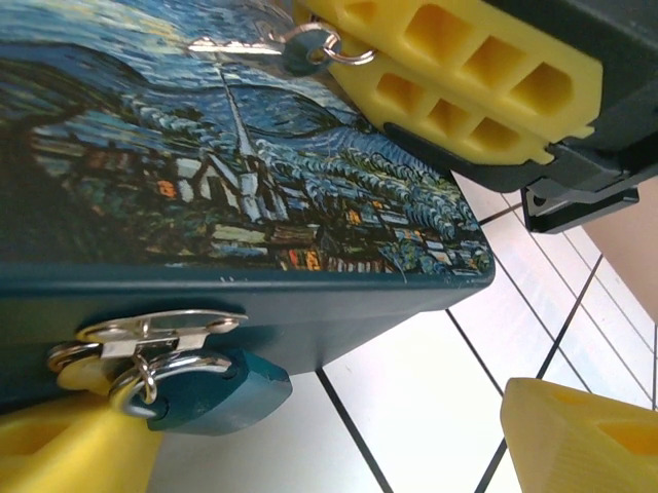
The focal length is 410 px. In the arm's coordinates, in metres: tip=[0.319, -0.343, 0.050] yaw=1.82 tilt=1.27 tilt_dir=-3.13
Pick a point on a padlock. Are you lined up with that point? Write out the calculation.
Padlock: at (220, 391)
Where the gripper would land if lowered straight down: (246, 440)
Offset right in the image: about -0.026 m
Offset up in the image: about -0.005 m (measured in the arm's xy plane; from this camera angle, the point appears above the landing spot)
Image right, in the arm's axes = (cos(yaw), sin(yaw)) = (cos(1.82), sin(1.82)) = (-0.247, 0.969)
Image up, in the arm's axes = (-sin(yaw), cos(yaw)) = (-0.969, -0.247)
Move = offset right * image right + offset up * image up = -0.026 * (-0.247, 0.969) + (-0.005) * (-0.969, -0.247) = (0.011, -0.024) m
Target = tip + move = (0.319, -0.343) + (0.011, -0.024) = (0.330, -0.367) m
Distance to move = sqrt(0.011^2 + (-0.024)^2) = 0.026 m
Lined up (within 0.02 m)? 0.026 >= 0.02, so no
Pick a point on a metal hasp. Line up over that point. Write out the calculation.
Metal hasp: at (155, 331)
Where the gripper would land if lowered straight down: (246, 440)
Offset right in the image: about -0.045 m
Offset up in the image: about -0.008 m (measured in the arm's xy plane; from this camera angle, the point appears above the landing spot)
Image right, in the arm's axes = (cos(yaw), sin(yaw)) = (cos(1.82), sin(1.82)) = (-0.247, 0.969)
Image up, in the arm's axes = (-sin(yaw), cos(yaw)) = (-0.969, -0.247)
Move = offset right * image right + offset up * image up = -0.045 * (-0.247, 0.969) + (-0.008) * (-0.969, -0.247) = (0.019, -0.042) m
Target = tip + move = (0.319, -0.343) + (0.019, -0.042) = (0.338, -0.385) m
Distance to move = sqrt(0.019^2 + (-0.042)^2) = 0.046 m
Lined up to begin with (within 0.02 m)? 0.046 >= 0.02, so no
